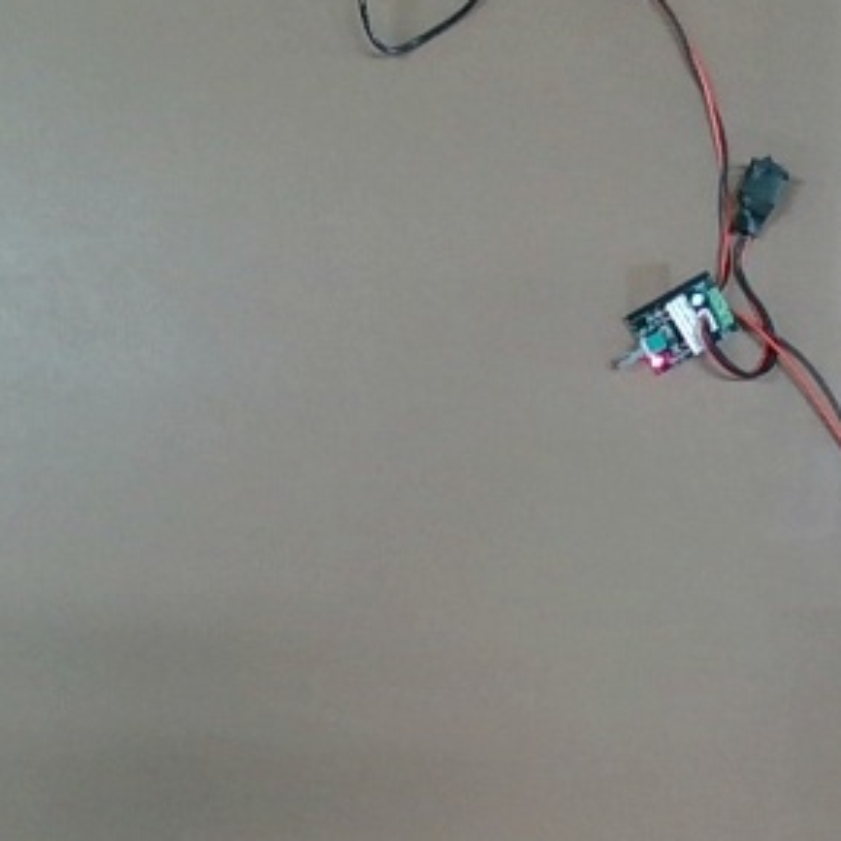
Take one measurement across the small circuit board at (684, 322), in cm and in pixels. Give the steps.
Real size ≈ 6.3 cm
Opposite edges: (619, 360), (725, 299)
Apparent size = sqrt((725 - 619)^2 + (360 - 299)^2) = 122 px
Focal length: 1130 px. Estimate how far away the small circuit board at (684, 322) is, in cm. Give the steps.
Depth = focal length * real size / apparent size = 1130 * 6.3 / 122 = 58.4 cm
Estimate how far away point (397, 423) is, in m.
0.602
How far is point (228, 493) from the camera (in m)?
0.607
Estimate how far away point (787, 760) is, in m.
0.619
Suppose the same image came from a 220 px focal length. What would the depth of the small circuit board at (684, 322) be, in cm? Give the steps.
Depth = focal length * real size / apparent size = 220 * 6.3 / 122 = 11.4 cm
